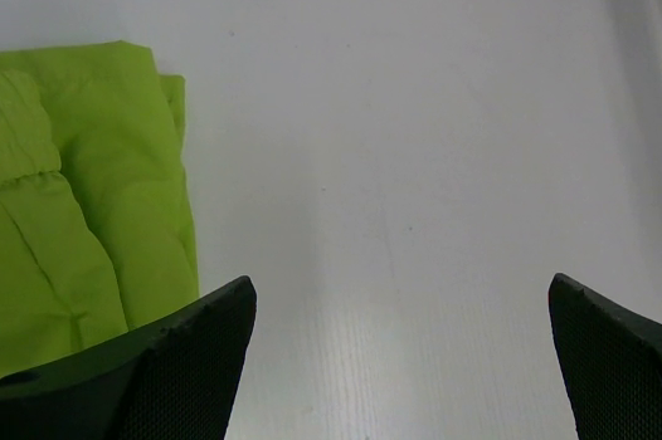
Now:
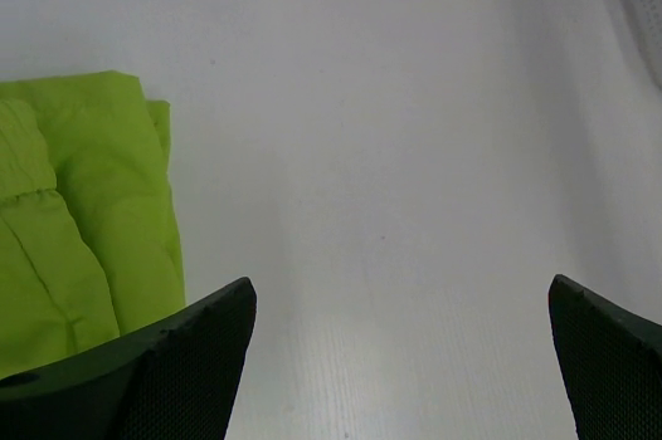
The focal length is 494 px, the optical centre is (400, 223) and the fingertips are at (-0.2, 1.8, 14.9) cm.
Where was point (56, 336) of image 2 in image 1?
[59, 332]
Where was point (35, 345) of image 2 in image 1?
[38, 341]
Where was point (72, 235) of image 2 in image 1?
[77, 222]
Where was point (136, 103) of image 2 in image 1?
[148, 78]
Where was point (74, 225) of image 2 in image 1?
[80, 211]
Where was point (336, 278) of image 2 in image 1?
[360, 272]
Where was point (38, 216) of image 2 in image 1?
[40, 201]
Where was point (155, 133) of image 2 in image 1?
[168, 111]
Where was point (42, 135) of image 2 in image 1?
[45, 111]
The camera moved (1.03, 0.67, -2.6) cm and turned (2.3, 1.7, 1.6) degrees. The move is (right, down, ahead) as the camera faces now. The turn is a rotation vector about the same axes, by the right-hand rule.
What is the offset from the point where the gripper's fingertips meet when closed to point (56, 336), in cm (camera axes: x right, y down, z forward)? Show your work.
Match in image 1: (59, 332)
Lens distortion: small
With the camera's turn undone = (59, 332) rotated by (-2.3, -1.7, -1.6) degrees = (37, 366)
Parallax in y = 366 - 336 = 30 px
Pixels from centre = 366 - 223 = 143 px
Depth = (focal length · move down - pixels from centre · move ahead) / parallax = (494 · 0.67 - 143 · (-2.6)) / 30 = (330.98 - (-371.8)) / 30 = 702.78 / 30 = 23.4 cm
Right of the camera ≈ -16.5 cm
Down from the camera ≈ 5.4 cm
Offset = (right, down, depth) - fingertips = (-16.5, 5.4, 23.4) - (-0.2, 1.8, 14.9) = (-16.3, 3.6, 8.5) cm
Between the fingers? no
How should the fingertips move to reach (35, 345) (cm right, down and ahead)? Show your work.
Match in image 1: (38, 341)
Lens distortion: small
With the camera's turn undone = (38, 341) rotated by (-2.3, -1.7, -1.6) degrees = (15, 376)
Parallax in y = 376 - 345 = 31 px
Pixels from centre = 376 - 223 = 153 px
Depth = (focal length · move down - pixels from centre · move ahead) / parallax = (494 · 0.67 - 153 · (-2.6)) / 31 = (330.98 - (-397.8)) / 31 = 728.78 / 31 = 23.5 cm
Right of the camera ≈ -17.5 cm
Down from the camera ≈ 5.9 cm
Offset = (right, down, depth) - fingertips = (-17.5, 5.9, 23.5) - (-0.2, 1.8, 14.9) = (-17.3, 4.1, 8.6) cm
Between the fingers? no
